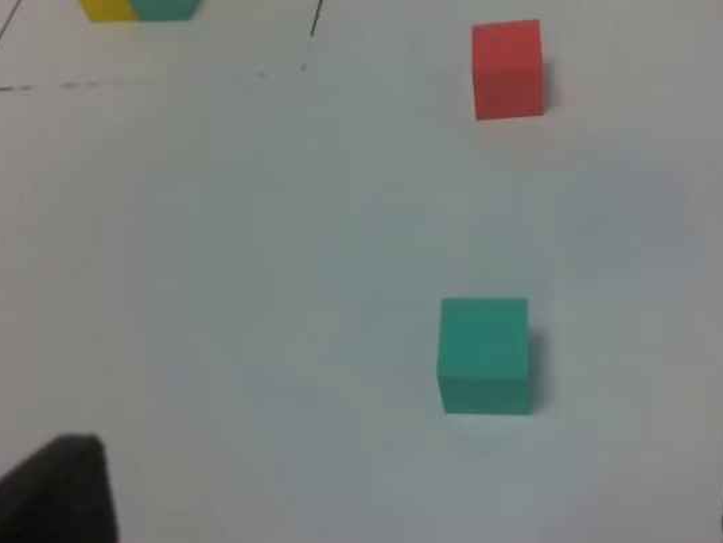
the point at (x=559, y=216) vs the point at (x=571, y=499) farther:
The point at (x=559, y=216)
the point at (x=497, y=283) vs the point at (x=331, y=115) farther:
The point at (x=331, y=115)
the point at (x=505, y=173) vs the point at (x=160, y=462) farther:
The point at (x=505, y=173)
range to the point at (x=523, y=478):
36.6 centimeters
